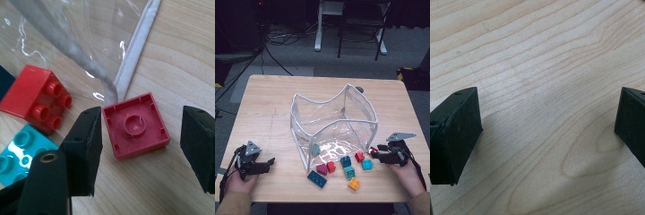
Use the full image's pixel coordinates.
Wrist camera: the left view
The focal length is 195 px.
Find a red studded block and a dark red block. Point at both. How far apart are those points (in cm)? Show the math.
Red studded block: at (37, 97), depth: about 10.7 cm
Dark red block: at (136, 125), depth: about 11.5 cm
Difference in the image plane: about 5.8 cm
Depth difference = 11.5 - 10.7 = 0.8 cm
Straight-line distance = sqrt(difference in the image plane^2 + depth difference^2) = sqrt(5.8^2 + 0.8^2) = 5.9 cm
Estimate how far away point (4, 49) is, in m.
0.17
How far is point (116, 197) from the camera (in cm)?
10.9
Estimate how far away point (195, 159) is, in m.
0.08
